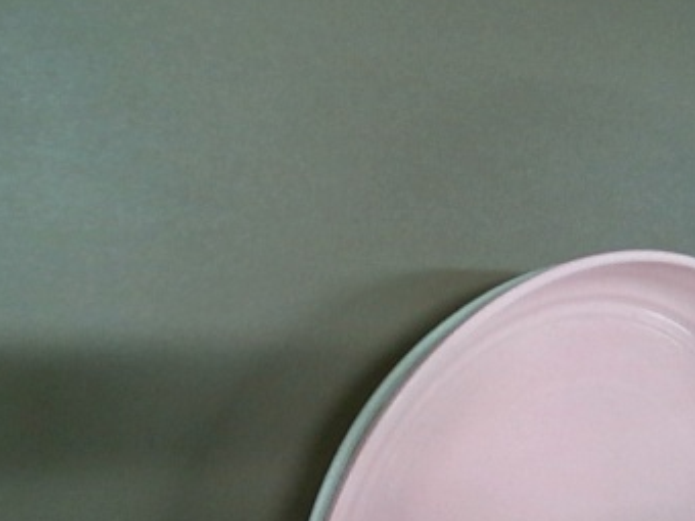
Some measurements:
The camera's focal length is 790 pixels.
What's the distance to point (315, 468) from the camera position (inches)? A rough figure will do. 9 inches
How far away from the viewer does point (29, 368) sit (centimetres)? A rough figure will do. 19 centimetres
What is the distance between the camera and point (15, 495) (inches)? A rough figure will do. 7 inches
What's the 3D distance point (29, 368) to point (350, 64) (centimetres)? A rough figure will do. 11 centimetres
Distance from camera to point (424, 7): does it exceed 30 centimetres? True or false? false
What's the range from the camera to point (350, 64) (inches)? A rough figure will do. 9 inches
